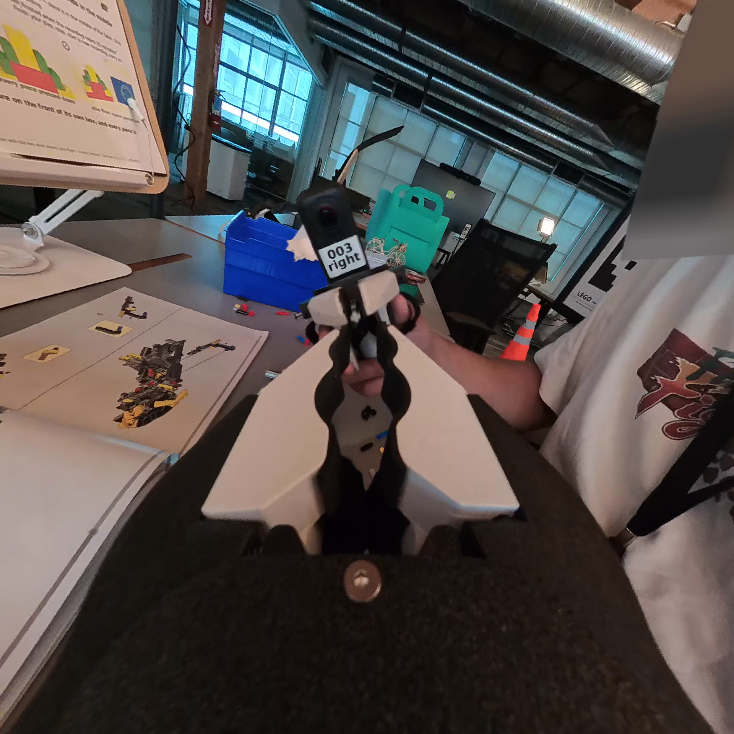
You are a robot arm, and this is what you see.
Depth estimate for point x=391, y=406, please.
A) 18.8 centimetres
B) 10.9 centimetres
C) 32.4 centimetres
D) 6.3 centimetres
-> B) 10.9 centimetres
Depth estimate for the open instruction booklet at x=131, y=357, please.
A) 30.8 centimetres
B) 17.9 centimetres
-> A) 30.8 centimetres
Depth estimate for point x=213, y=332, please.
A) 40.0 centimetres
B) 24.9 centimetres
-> A) 40.0 centimetres
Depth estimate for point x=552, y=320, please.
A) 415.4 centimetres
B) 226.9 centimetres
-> A) 415.4 centimetres
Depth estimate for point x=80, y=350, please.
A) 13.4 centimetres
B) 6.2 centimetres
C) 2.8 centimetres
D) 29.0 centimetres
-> D) 29.0 centimetres
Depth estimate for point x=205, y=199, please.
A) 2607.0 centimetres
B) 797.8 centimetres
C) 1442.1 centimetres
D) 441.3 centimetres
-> D) 441.3 centimetres
